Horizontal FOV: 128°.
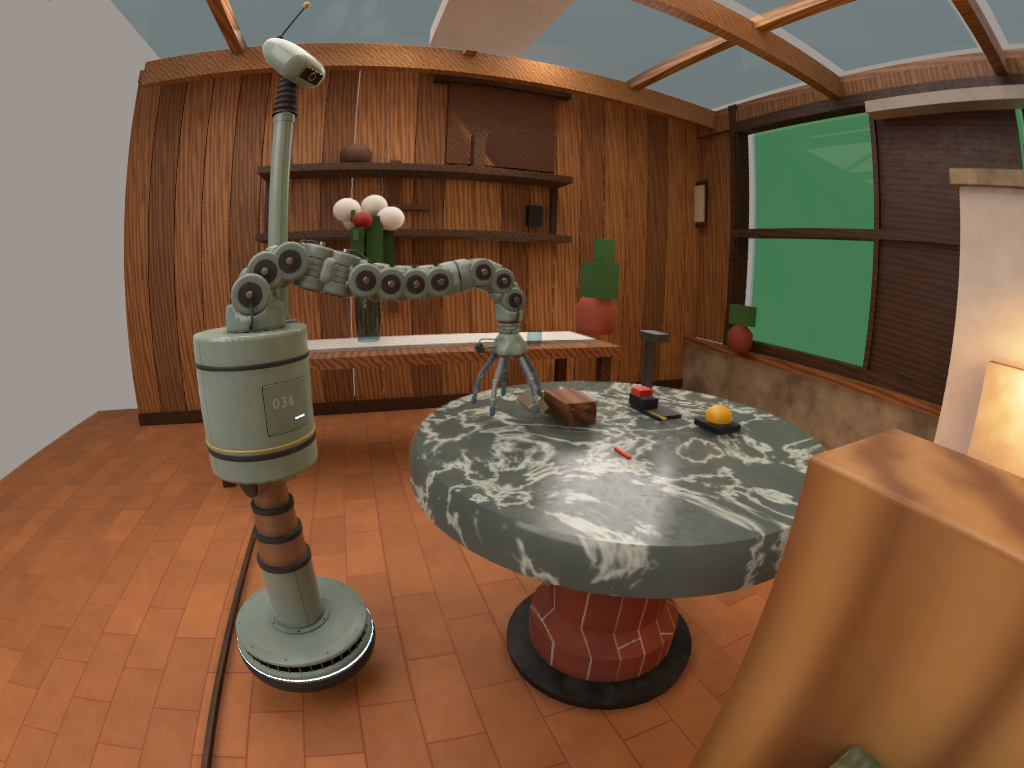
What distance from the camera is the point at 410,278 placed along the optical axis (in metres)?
1.048

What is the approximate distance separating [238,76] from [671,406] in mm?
4304

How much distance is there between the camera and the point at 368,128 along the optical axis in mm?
3456

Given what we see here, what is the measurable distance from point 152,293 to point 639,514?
13.919ft

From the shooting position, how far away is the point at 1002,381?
146.3 centimetres

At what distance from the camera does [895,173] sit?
242.6cm

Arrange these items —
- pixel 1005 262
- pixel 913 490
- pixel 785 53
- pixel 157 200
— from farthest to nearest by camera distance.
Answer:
pixel 157 200, pixel 785 53, pixel 1005 262, pixel 913 490

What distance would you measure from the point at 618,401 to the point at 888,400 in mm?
2714

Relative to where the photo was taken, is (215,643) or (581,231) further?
(581,231)

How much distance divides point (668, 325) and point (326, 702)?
15.712 feet

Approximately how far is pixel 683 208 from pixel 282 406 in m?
4.905

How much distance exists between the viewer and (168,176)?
9.622 ft

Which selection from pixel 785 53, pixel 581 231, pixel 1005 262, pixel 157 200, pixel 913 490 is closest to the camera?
pixel 913 490

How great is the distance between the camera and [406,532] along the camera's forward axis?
217.0 centimetres

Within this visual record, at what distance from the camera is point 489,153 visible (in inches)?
150.66

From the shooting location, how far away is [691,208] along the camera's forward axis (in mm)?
4713

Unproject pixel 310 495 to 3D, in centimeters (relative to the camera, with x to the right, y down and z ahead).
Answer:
(-118.0, 65.3, 246.3)

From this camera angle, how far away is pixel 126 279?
3.000 meters

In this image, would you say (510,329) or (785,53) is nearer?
(510,329)

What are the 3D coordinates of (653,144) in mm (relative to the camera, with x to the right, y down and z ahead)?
(1539, -2605, 4375)

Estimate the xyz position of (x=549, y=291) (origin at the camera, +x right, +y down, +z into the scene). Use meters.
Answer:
(0.363, -0.896, 4.382)

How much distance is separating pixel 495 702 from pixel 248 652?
0.758m

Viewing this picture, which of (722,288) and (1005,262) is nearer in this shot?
(1005,262)
